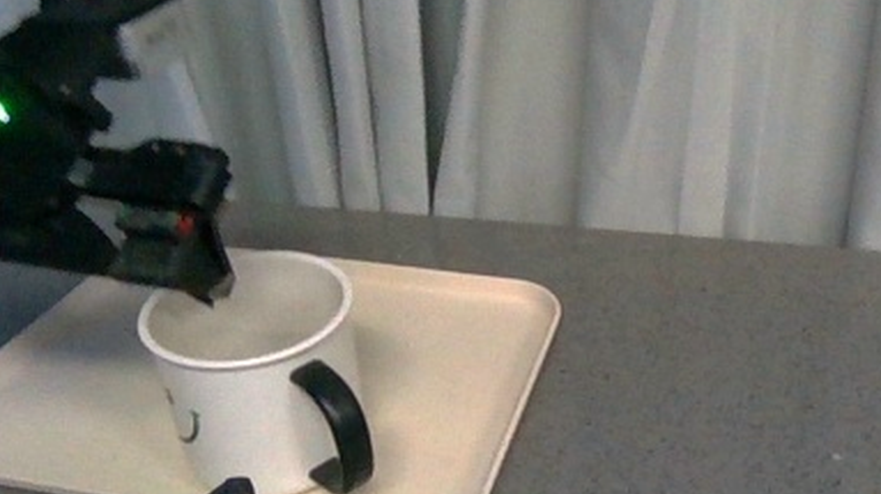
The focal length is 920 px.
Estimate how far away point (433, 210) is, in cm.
69.3
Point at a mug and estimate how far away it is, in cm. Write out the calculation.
Pixel: (240, 375)
Edge pixels: (173, 412), (353, 337)
Size in pixels = sqrt((353 - 173)^2 + (412 - 337)^2) = 195 px
True size: about 8.6 cm
Depth = focal length * true size / size in pixels = 920 * 8.6 / 195 = 40.6 cm
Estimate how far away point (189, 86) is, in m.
0.661
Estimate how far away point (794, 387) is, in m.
0.506
